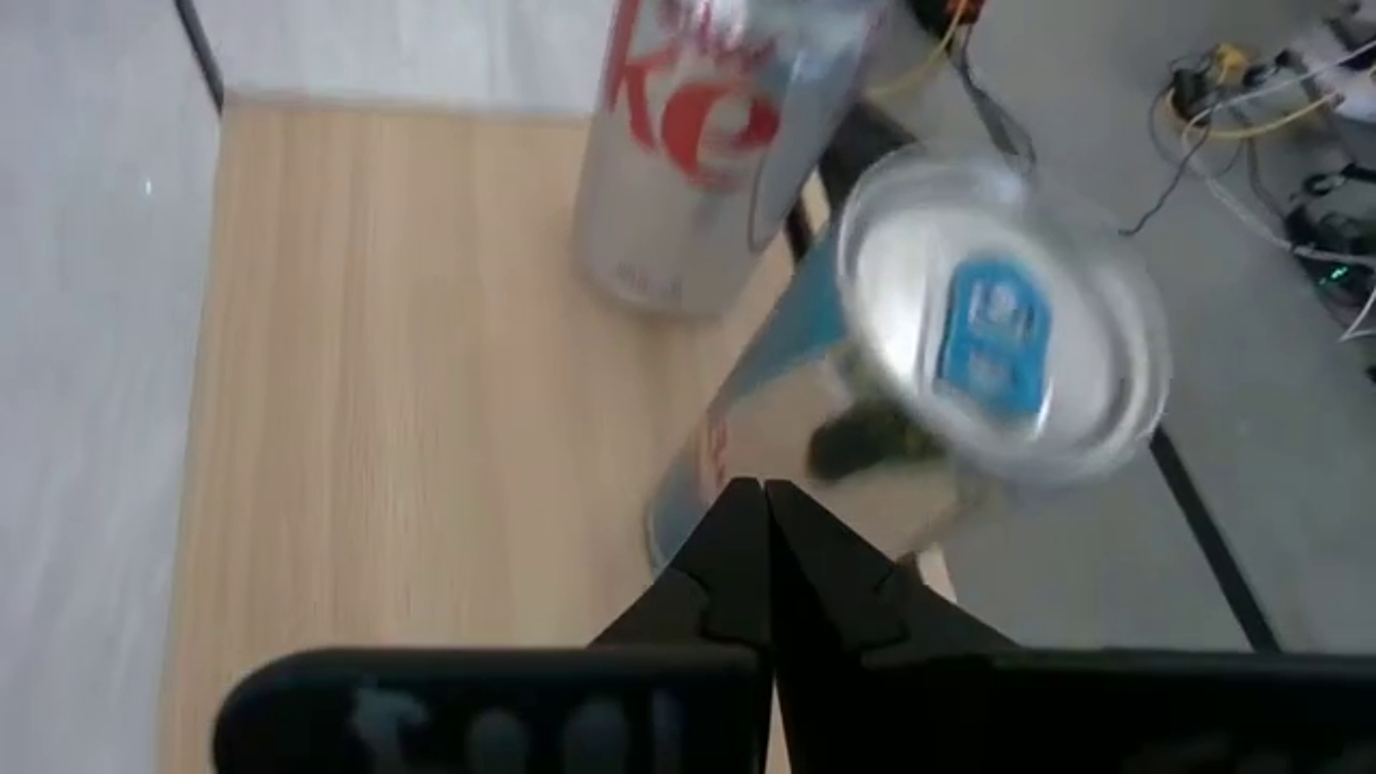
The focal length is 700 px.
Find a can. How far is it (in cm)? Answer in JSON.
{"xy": [734, 74], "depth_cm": 15.3}
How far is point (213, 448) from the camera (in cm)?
18.4
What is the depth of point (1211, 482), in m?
1.535
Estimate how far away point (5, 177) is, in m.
0.247
